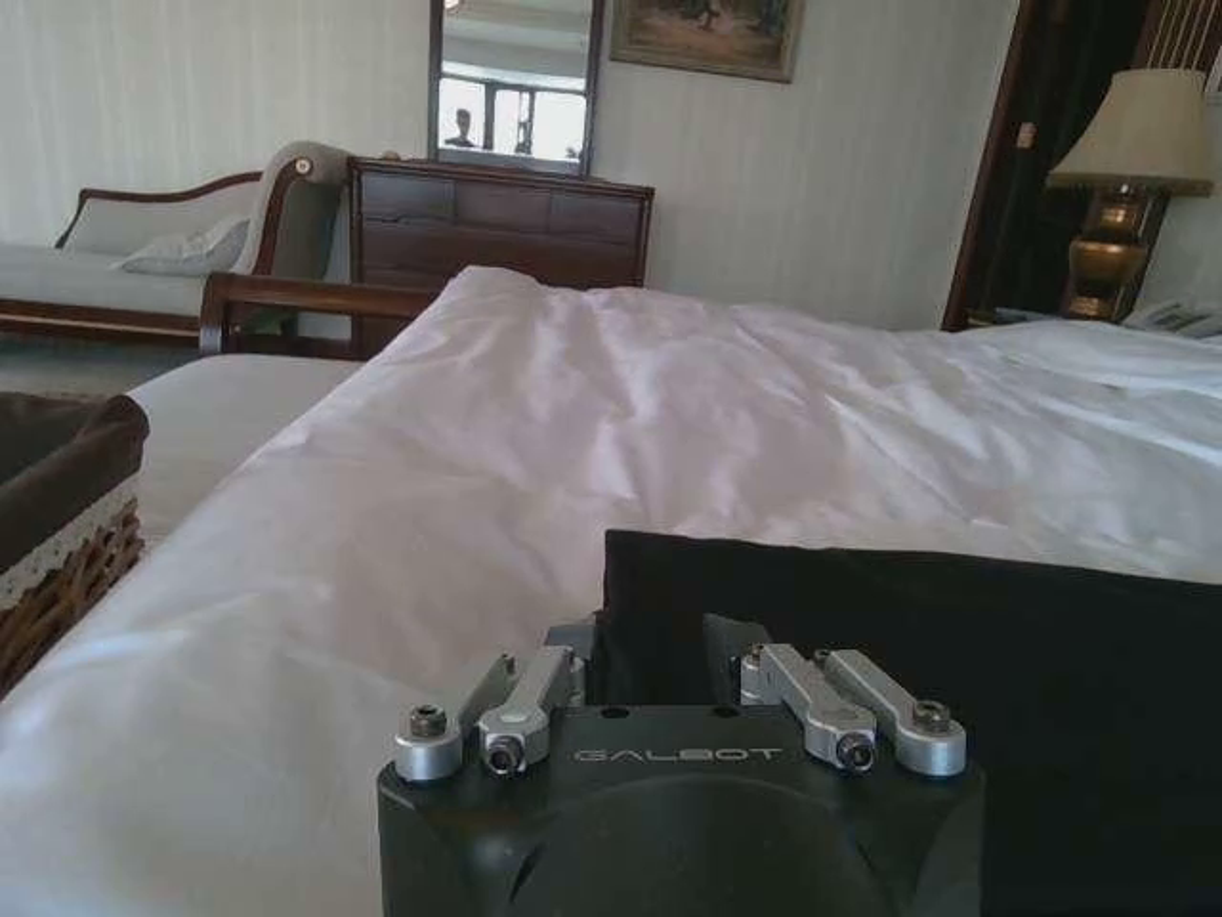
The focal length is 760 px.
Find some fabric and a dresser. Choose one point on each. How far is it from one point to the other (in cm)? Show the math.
Fabric: at (201, 253), depth: about 265.2 cm
Dresser: at (426, 218), depth: about 286.2 cm
Difference across the image: about 77.2 cm
Depth difference = 286.2 - 265.2 = 21.0 cm
Straight-line distance = sqrt(difference across the image^2 + depth difference^2) = sqrt(77.2^2 + 21.0^2) = 80.0 cm
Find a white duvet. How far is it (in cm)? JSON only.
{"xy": [193, 753], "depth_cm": 19.5}
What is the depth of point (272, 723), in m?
0.210
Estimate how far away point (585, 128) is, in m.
3.199
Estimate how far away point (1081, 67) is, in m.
3.164
